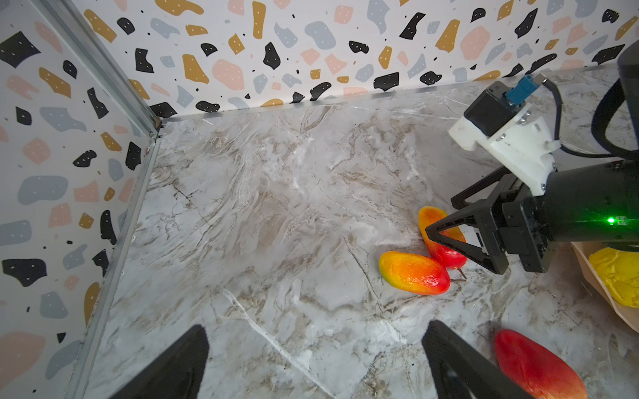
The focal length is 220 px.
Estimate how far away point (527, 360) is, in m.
0.221
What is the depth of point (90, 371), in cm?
26.7
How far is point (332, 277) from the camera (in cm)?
30.3
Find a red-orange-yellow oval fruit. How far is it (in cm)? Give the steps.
Location: (413, 273)
Edge pixels: (409, 291), (419, 255)
Span in the image = √((419 − 409)² + (291 − 255)²) = 37 px
True span ≈ 4.2 cm
Depth = focal length × true span / span in the image = 220 × 4.2 / 37 = 25.0 cm
